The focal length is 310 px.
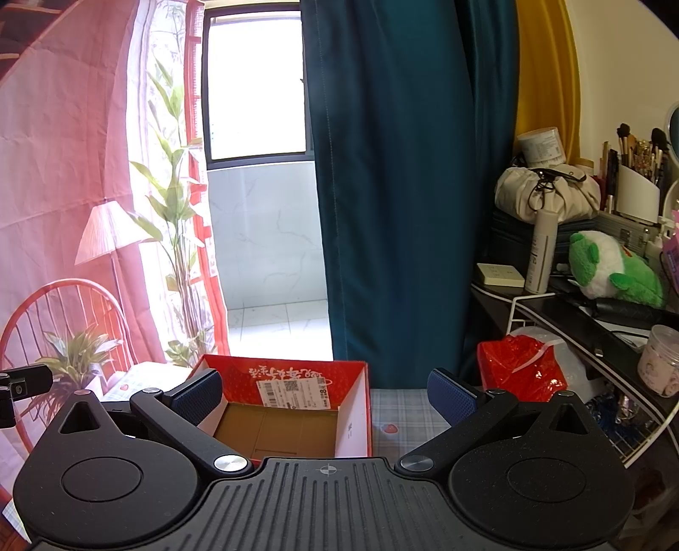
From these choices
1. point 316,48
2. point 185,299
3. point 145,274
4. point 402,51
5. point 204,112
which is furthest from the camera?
point 204,112

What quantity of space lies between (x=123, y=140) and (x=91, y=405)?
2.742 ft

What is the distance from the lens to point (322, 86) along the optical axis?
1.535 ft

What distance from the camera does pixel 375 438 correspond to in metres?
0.536

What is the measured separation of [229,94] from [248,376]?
2052 millimetres

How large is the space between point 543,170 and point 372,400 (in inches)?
24.11

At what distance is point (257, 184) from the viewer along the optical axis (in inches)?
78.41

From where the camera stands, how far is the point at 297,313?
217.2 centimetres

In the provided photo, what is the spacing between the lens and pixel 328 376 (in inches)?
21.85

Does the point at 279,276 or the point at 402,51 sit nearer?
the point at 402,51

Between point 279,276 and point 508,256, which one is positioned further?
point 279,276

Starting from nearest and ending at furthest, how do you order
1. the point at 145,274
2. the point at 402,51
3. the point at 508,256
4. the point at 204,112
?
the point at 402,51 < the point at 508,256 < the point at 145,274 < the point at 204,112

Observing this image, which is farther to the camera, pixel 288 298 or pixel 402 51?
pixel 288 298

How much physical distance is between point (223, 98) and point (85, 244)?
5.848 ft

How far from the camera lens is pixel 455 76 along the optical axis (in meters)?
0.382

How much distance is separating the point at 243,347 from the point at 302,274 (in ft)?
2.411

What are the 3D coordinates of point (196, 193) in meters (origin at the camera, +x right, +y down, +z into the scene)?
(-0.444, -0.356, 0.997)

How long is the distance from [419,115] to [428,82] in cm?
6.2

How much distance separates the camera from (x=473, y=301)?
574 millimetres

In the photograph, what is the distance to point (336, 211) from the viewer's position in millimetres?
555

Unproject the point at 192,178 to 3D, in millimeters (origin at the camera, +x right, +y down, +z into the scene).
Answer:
(-449, -403, 961)

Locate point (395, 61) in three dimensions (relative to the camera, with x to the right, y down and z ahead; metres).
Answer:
(0.113, -0.374, 0.392)

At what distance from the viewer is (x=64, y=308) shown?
0.513m
